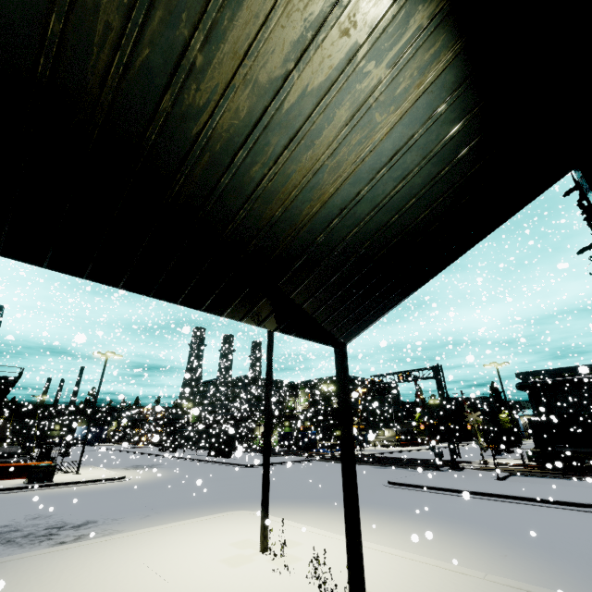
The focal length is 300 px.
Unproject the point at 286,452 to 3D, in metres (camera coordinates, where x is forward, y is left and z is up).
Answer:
(44.47, 1.46, -23.55)

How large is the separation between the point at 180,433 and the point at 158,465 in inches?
760

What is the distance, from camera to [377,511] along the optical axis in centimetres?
1370

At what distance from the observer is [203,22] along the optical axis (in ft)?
9.23

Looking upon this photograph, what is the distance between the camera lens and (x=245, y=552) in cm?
835

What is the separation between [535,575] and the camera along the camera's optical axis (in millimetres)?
7500

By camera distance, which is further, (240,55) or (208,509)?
(208,509)

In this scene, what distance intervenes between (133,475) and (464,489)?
83.0ft

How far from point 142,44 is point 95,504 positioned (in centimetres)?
2019

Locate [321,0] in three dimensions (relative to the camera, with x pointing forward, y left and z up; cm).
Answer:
(293, -25, 293)

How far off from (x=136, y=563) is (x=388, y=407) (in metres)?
77.8

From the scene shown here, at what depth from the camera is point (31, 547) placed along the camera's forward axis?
962 centimetres

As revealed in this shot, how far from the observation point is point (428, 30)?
3361mm

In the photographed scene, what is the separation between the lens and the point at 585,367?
229 inches

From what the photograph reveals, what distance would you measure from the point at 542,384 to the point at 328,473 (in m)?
33.4

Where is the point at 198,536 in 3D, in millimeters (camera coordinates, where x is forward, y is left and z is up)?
(9625, 3173, -7835)

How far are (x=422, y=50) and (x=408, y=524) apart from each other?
48.2ft

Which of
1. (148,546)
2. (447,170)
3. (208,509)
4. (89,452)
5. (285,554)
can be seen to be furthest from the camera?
(89,452)

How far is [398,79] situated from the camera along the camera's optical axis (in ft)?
12.0

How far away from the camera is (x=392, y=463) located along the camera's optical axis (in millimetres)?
30766

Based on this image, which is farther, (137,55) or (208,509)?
(208,509)

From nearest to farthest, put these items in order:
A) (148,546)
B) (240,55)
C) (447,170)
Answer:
1. (240,55)
2. (447,170)
3. (148,546)

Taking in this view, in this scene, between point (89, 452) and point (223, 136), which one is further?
point (89, 452)
